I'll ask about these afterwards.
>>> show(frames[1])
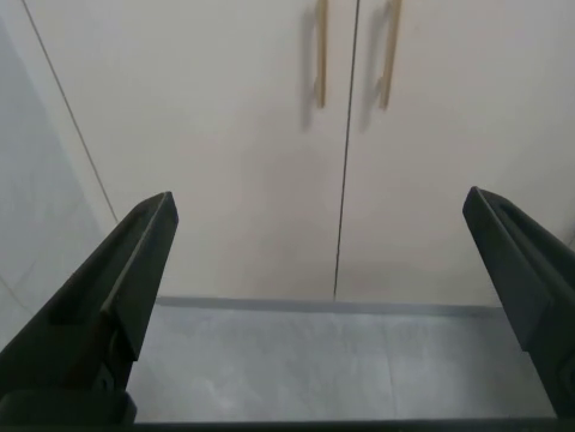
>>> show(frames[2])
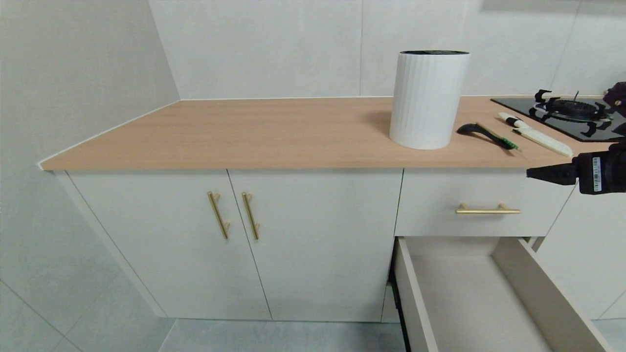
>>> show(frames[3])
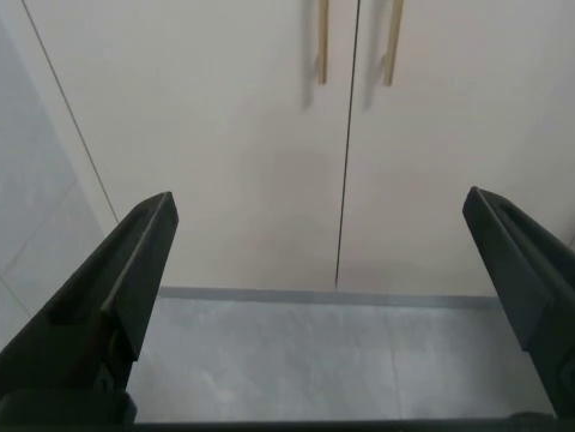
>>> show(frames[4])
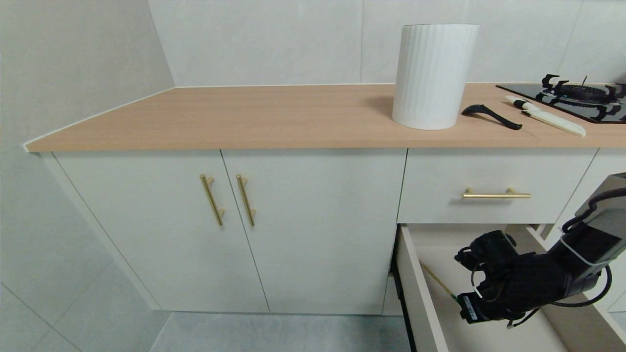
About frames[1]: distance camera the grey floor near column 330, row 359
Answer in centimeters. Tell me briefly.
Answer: 82.4 centimeters from the camera.
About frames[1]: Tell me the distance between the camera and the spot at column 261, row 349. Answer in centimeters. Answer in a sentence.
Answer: I'd say 84.7 centimeters.
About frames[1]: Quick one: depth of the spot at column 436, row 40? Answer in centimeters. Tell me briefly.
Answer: Around 45.5 centimeters.
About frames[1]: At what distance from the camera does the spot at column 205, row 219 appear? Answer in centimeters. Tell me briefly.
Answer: 66.8 centimeters from the camera.
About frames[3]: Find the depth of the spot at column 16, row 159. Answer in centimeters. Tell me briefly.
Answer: Close to 50.0 centimeters.
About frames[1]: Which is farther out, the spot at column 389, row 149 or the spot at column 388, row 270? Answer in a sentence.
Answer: The spot at column 388, row 270 lies farther out.
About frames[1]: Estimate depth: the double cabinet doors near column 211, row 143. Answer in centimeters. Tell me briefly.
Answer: Roughly 56.9 centimeters from the viewpoint.
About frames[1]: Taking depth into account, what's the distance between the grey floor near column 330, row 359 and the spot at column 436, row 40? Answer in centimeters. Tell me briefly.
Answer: Approximately 64.3 centimeters.
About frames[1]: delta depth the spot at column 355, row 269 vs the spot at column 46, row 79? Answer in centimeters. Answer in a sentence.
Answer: It's 21.7 centimeters deeper.
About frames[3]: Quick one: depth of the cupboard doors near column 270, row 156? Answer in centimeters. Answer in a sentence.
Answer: That's 57.6 centimeters.
